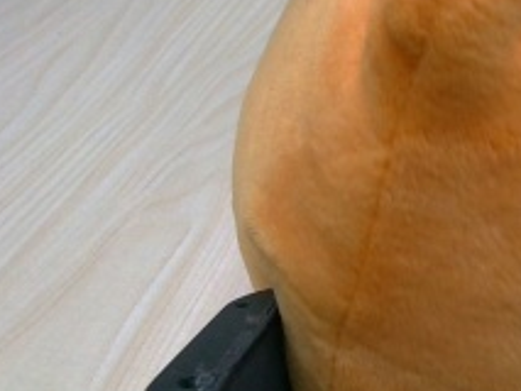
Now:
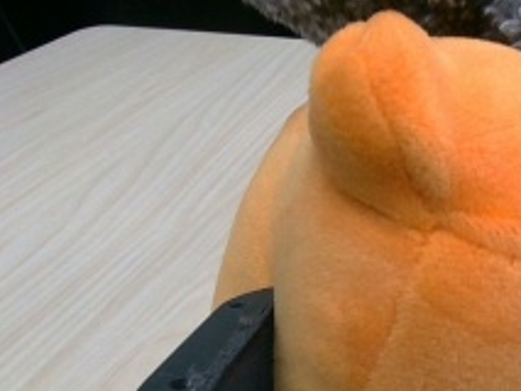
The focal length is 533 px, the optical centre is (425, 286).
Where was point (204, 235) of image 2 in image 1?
[179, 105]
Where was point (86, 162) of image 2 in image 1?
[35, 45]
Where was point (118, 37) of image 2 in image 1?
out of view
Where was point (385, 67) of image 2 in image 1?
out of view
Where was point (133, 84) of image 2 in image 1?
out of view
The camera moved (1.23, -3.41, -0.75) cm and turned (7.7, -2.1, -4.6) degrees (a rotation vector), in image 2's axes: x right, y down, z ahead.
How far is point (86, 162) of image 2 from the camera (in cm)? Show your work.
Same point in image 1: (35, 45)
Lens distortion: too large to triangulate
Depth by eye ≈ 32.8 cm
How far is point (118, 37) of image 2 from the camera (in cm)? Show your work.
Same point in image 1: out of view, so can't triangulate
Depth by eye ≈ 49.1 cm
